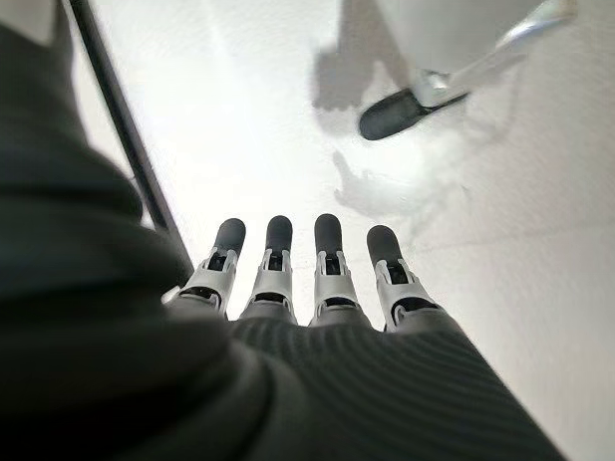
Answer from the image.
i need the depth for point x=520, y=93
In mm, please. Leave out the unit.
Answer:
481
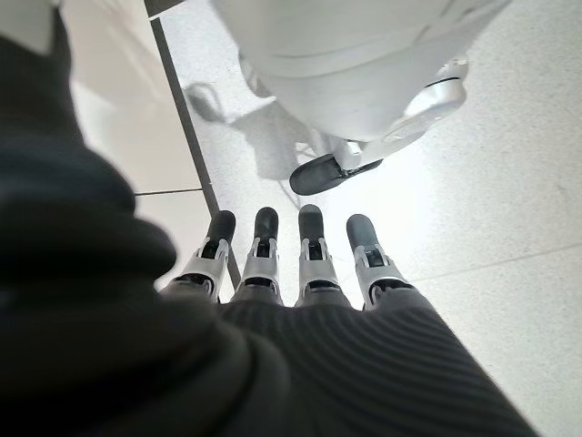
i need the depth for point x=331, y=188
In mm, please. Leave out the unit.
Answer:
500
